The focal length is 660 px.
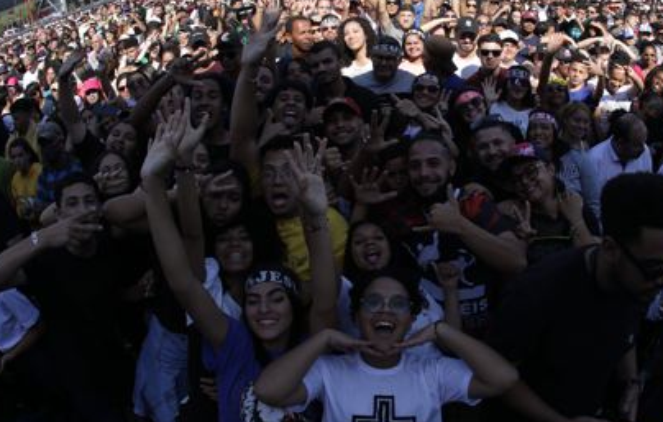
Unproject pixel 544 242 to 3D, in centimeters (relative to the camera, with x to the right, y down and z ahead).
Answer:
(99, 15, 304)

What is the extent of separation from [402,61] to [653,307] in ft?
11.9

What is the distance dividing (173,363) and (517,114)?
3.11m

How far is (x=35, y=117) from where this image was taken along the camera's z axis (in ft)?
21.3

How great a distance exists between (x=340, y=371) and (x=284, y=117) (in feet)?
7.27

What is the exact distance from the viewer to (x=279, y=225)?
3203 millimetres

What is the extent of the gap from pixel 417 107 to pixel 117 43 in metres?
9.13

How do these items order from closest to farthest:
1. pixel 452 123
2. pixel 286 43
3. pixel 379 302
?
pixel 379 302 → pixel 452 123 → pixel 286 43

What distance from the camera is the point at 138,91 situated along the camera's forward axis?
6725 millimetres

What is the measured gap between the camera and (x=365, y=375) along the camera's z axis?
7.50 feet

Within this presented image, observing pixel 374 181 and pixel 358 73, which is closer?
pixel 374 181

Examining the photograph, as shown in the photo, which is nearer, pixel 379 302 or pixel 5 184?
pixel 379 302

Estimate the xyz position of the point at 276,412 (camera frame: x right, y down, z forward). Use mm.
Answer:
(-190, 717, 2453)

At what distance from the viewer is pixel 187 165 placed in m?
2.79

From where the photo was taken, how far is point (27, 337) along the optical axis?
3343 mm

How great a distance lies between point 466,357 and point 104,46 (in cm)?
1176

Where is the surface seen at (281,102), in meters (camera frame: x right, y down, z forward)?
(-0.31, -0.68, 4.18)

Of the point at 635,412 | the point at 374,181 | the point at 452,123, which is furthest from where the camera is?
the point at 452,123

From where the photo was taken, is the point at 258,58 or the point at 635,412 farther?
the point at 258,58

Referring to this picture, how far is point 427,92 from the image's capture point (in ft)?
14.8

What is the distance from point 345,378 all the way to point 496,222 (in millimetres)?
1059

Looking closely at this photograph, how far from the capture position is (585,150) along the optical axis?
4.56 m

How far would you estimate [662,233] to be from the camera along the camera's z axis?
190 centimetres
